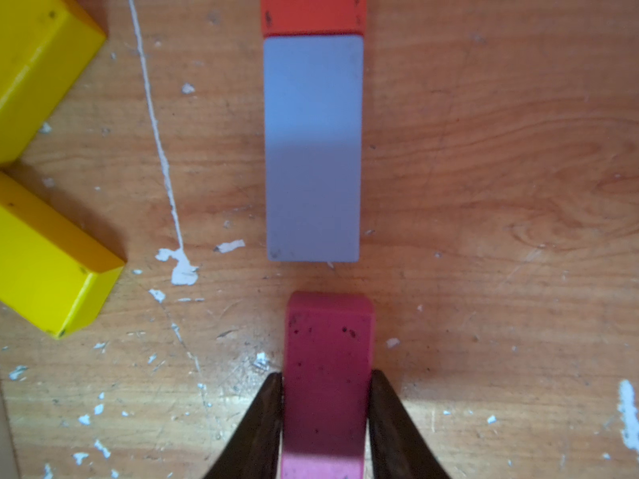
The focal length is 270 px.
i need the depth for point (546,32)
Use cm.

around 8.2 cm

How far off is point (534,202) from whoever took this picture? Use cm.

around 9.0 cm

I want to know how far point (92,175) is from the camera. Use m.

around 0.102 m

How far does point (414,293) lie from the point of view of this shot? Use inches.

around 3.9 in

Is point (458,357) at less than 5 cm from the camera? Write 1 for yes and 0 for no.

0

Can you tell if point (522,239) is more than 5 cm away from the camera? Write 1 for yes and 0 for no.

1

